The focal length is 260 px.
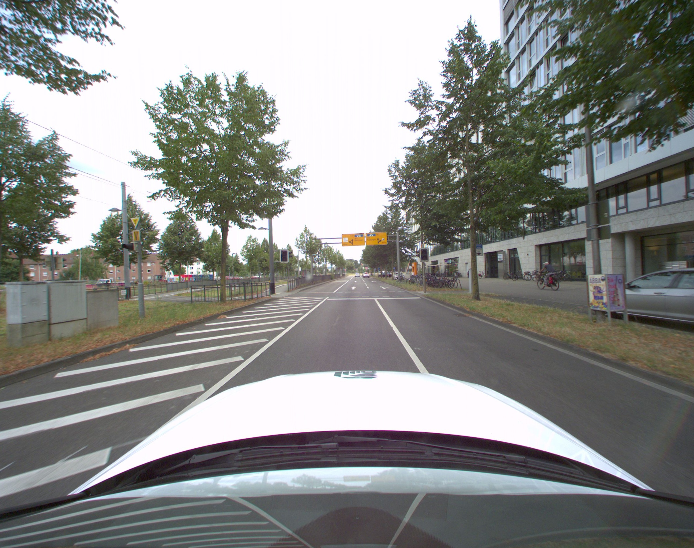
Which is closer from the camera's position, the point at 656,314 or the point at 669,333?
the point at 669,333

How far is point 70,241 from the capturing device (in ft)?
80.9

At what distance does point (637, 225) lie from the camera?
17086 mm

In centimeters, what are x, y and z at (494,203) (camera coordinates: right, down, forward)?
(649, -308, 1182)

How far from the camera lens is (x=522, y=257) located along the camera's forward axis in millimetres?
29165

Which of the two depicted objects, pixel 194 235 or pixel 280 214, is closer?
pixel 280 214

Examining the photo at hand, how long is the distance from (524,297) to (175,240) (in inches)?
1761

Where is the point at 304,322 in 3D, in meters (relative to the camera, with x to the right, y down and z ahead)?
(-1.50, 1.56, 8.27)

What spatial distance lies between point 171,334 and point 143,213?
114ft

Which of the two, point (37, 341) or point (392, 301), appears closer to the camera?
point (37, 341)

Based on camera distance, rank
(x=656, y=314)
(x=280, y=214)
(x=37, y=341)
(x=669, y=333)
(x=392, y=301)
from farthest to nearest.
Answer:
(x=392, y=301) > (x=280, y=214) > (x=656, y=314) > (x=37, y=341) > (x=669, y=333)

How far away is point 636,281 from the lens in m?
6.91

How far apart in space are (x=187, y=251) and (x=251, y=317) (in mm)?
39400

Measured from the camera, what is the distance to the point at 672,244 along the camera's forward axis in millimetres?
18297

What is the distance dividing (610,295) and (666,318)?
1.29 metres

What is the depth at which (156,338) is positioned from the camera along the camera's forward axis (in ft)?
20.6

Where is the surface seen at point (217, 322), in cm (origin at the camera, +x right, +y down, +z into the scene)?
(-428, 158, 823)

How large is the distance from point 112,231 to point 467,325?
39.7 metres

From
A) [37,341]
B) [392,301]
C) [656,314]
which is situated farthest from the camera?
[392,301]

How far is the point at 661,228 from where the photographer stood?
17.6 metres

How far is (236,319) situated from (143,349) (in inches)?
130

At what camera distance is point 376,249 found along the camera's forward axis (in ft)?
158

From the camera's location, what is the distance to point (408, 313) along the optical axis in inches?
387
